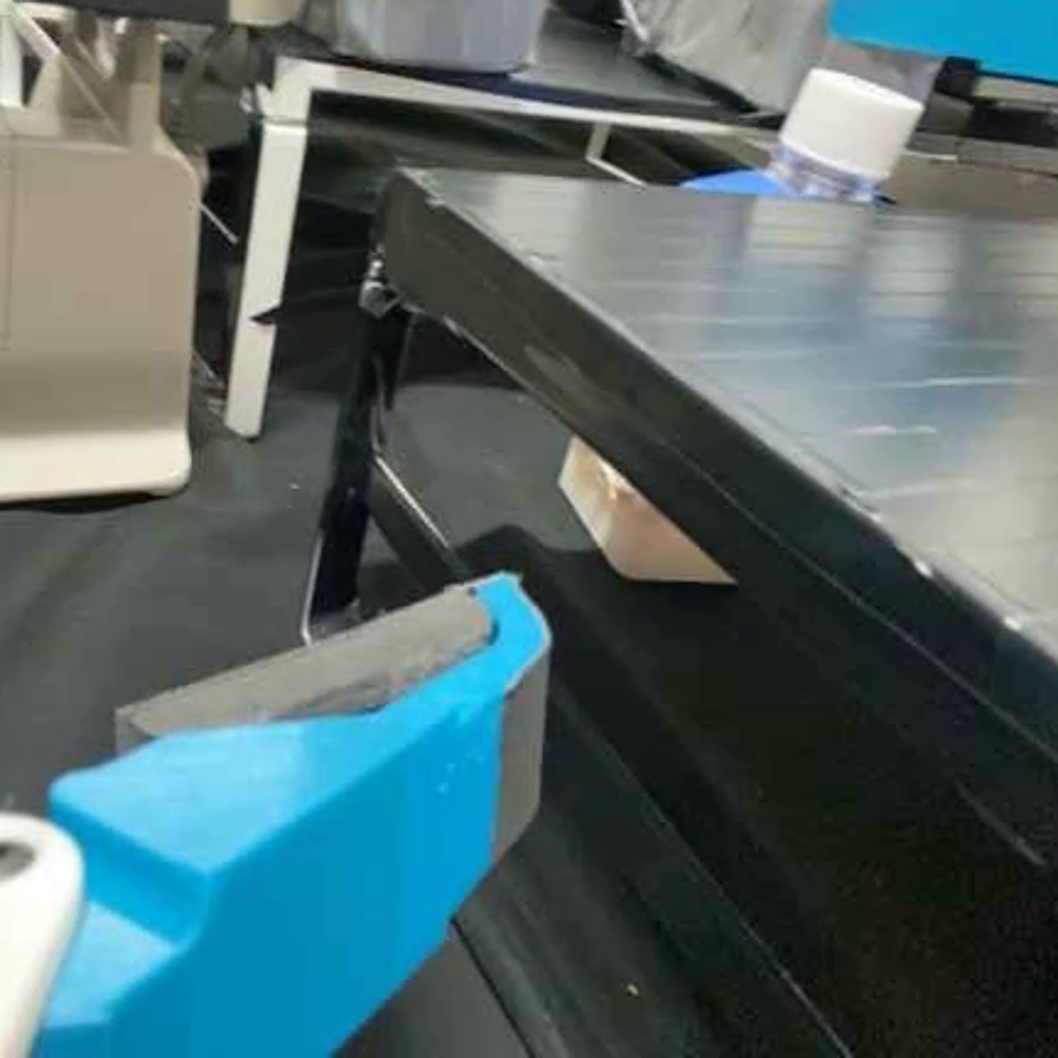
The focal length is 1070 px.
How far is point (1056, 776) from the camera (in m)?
0.137
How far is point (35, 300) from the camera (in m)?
0.366
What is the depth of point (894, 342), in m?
0.233
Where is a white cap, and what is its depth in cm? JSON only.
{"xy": [853, 123], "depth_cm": 35.9}
